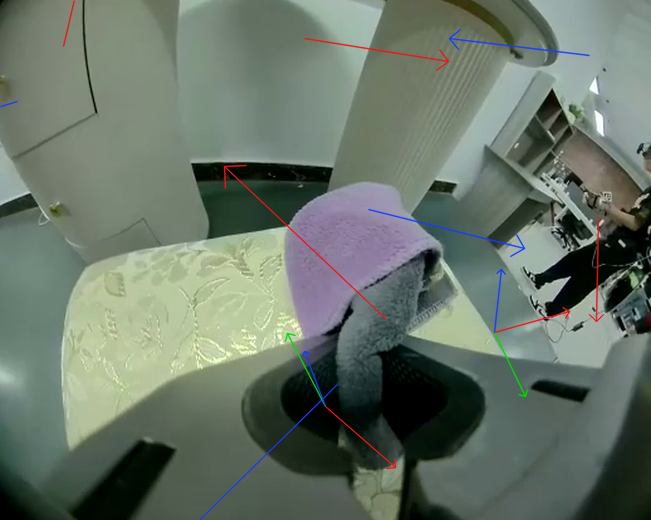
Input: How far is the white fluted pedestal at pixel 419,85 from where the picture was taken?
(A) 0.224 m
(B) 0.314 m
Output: (A) 0.224 m
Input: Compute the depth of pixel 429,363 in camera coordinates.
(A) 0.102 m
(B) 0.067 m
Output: (B) 0.067 m
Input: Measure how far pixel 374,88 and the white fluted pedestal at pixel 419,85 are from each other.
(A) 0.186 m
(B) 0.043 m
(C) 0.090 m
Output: (C) 0.090 m
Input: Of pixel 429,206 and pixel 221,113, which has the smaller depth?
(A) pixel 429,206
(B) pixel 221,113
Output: (B) pixel 221,113
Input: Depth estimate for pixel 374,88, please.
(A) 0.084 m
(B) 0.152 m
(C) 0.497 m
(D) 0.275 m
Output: (D) 0.275 m
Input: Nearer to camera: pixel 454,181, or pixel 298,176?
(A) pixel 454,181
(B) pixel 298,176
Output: (B) pixel 298,176
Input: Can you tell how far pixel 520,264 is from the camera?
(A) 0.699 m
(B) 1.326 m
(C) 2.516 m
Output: (B) 1.326 m
